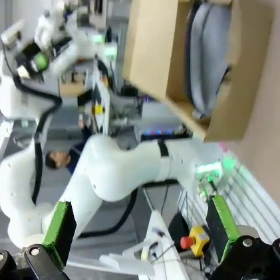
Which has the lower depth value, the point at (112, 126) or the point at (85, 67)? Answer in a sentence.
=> Between the point at (85, 67) and the point at (112, 126), the nearer to the camera turns out to be the point at (112, 126).
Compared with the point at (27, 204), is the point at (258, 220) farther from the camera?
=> no
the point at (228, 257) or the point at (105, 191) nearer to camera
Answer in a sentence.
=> Out of the point at (228, 257) and the point at (105, 191), closest to the camera is the point at (228, 257).
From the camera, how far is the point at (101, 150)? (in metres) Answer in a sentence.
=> The range from the camera to the point at (101, 150) is 0.630 meters.
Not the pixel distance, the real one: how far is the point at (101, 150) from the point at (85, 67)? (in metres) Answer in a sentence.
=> A string stretched from the point at (101, 150) to the point at (85, 67) would measure 2.403 meters.
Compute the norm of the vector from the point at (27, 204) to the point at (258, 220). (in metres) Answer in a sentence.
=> The distance of the point at (27, 204) from the point at (258, 220) is about 0.677 meters.
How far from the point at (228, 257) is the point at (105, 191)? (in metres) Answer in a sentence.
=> The vector from the point at (105, 191) to the point at (228, 257) has a length of 0.495 meters.
